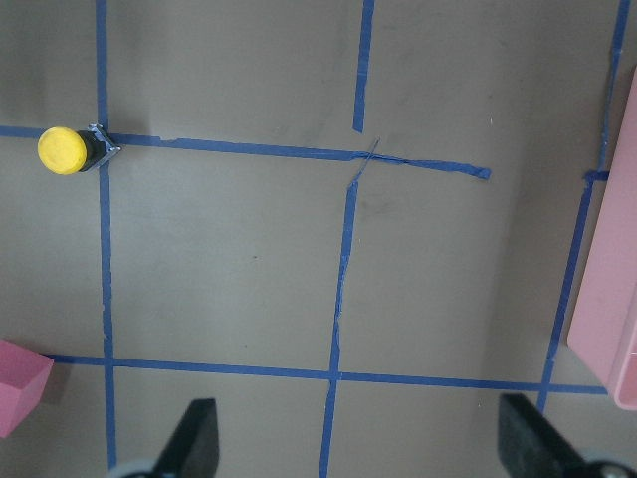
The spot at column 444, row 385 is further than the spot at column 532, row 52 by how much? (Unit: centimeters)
8.1

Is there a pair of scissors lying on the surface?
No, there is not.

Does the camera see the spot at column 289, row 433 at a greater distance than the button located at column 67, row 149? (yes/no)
Yes.

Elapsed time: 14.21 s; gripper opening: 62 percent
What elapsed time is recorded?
14.21 s

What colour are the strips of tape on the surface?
The strips of tape are blue.

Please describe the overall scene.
The photograph looks down on a plain grey-brown surface marked with strips of tape that form a rough grid. A small object with a round yellow top stands near the upper left, and pink objects are partly visible at the left and right edges. Dark, blurred shapes, probably parts of a gripper, intrude at the bottom of the frame.

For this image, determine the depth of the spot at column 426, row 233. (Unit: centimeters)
46.8

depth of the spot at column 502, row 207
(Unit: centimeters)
46.3

